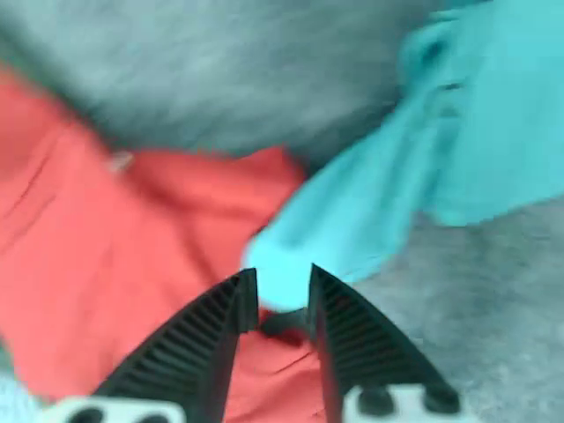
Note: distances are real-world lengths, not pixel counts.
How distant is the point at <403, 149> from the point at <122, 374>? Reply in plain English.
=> Looks like 14.5 cm.
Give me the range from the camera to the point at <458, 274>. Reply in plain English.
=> I'd estimate 22.5 cm.
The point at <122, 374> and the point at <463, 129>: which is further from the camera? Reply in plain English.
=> The more distant is the point at <463, 129>.
